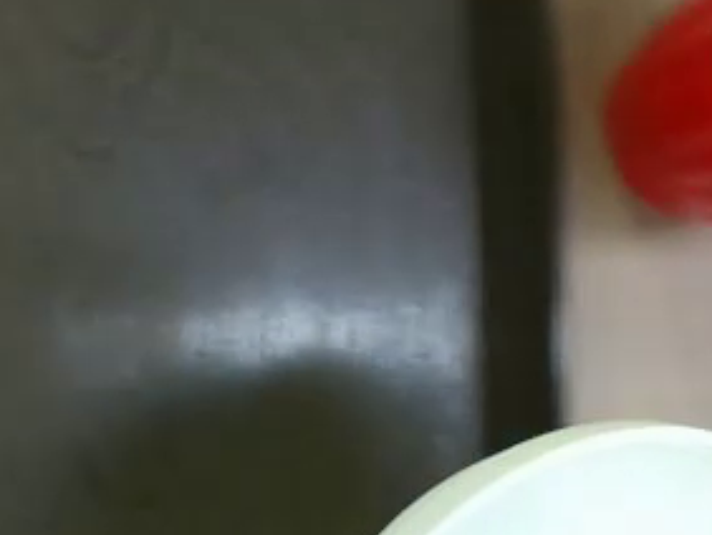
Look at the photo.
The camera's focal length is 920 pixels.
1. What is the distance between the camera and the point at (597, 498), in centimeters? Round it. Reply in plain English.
The distance between the lens and the point at (597, 498) is 14 centimeters.
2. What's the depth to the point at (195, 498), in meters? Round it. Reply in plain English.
The estimated depth of the point at (195, 498) from the camera is 0.26 meters.
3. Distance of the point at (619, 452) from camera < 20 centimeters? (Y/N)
Y
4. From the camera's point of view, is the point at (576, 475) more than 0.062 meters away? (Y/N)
Y
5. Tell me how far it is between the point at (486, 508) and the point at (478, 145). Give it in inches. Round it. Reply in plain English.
As the crow flies, the point at (486, 508) to the point at (478, 145) is 7 inches.
